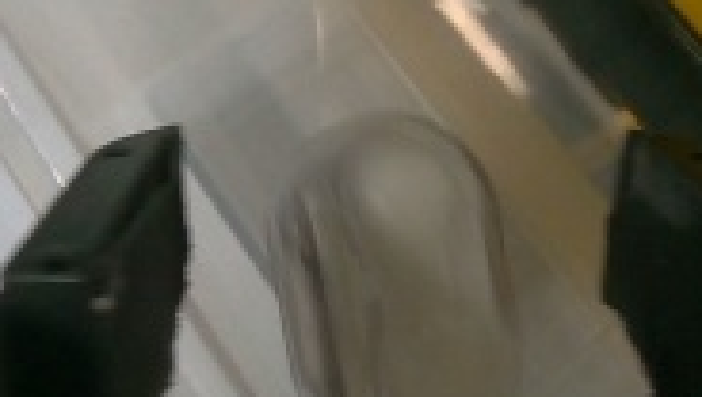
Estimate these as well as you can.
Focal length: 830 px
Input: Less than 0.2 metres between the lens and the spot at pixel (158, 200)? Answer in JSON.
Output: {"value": true}
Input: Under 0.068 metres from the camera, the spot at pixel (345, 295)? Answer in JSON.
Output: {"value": false}
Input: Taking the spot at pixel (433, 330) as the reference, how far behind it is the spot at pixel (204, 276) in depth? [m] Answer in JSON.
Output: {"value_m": 0.061}
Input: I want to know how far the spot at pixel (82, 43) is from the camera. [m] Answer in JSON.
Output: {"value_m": 0.157}
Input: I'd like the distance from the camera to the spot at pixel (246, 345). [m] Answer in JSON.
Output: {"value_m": 0.215}
